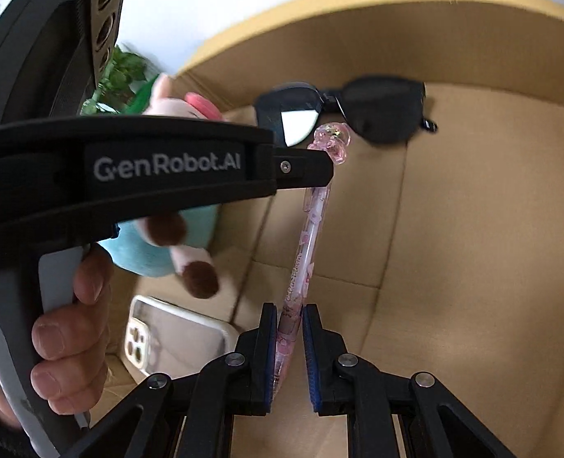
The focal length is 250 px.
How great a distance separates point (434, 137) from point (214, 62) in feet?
0.67

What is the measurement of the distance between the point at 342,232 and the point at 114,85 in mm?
1035

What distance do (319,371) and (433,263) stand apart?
0.10 metres

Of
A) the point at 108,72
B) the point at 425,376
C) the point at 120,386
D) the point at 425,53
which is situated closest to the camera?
the point at 425,376

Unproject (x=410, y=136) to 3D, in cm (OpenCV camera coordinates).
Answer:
(9.0, -6.7, 15.3)

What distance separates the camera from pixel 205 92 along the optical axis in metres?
0.24

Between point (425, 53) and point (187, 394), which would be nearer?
point (187, 394)

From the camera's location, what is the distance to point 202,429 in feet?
0.14

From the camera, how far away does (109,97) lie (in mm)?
730

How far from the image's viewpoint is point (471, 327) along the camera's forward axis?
102mm

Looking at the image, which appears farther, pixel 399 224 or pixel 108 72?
pixel 108 72

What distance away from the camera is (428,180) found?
14.4 centimetres

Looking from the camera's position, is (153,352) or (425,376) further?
(153,352)

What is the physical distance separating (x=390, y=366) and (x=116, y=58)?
1.17 m

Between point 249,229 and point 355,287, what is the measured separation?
101mm

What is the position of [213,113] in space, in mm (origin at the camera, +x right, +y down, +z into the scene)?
(-67, -114, 223)

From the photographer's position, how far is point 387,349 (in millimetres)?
124

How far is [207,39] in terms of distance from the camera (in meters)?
0.64

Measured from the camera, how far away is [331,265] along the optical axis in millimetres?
161

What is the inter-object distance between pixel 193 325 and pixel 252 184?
165 mm

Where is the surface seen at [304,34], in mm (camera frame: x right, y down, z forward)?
(17, -149, 150)

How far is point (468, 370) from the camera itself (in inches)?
3.66

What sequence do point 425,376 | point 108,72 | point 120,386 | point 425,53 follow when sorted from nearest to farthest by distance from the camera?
point 425,376
point 425,53
point 120,386
point 108,72
